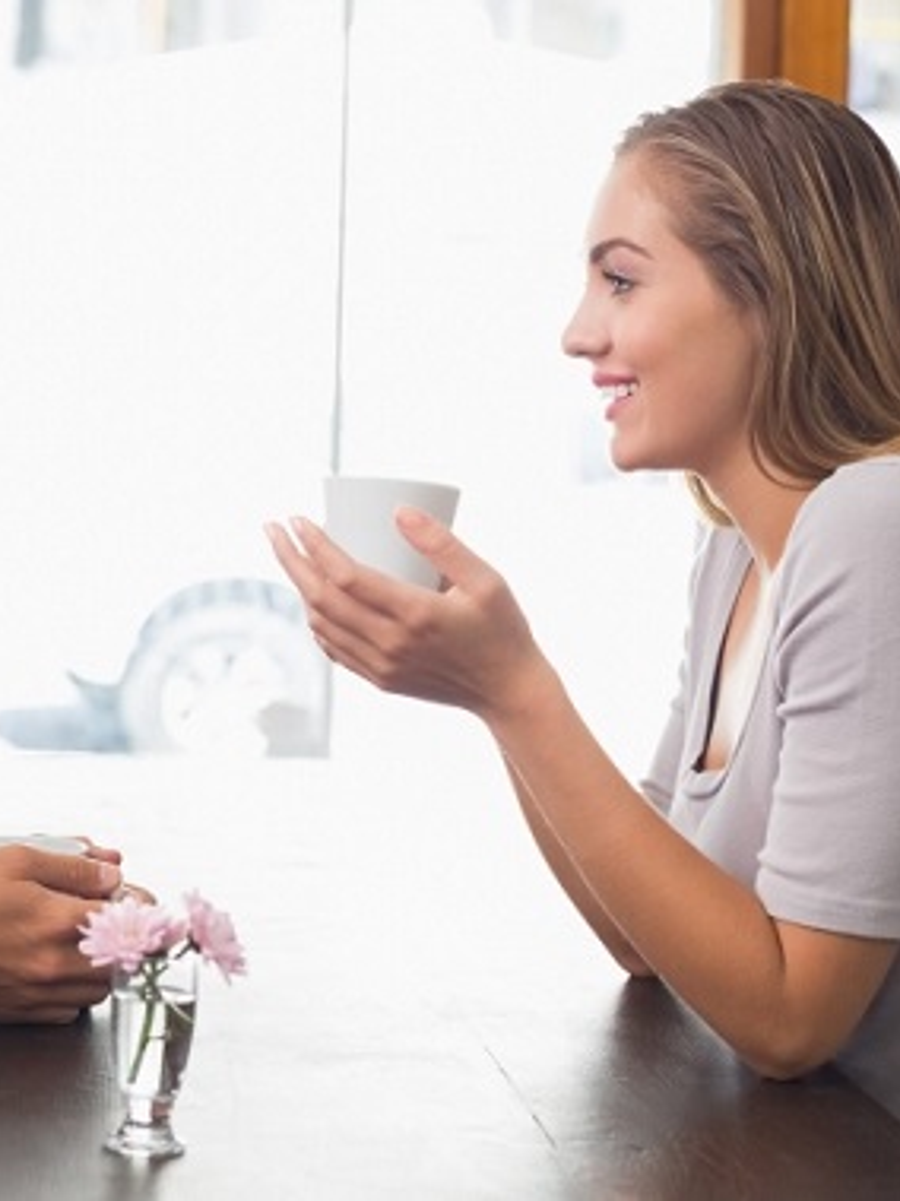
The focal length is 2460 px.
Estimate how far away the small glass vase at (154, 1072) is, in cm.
122.6
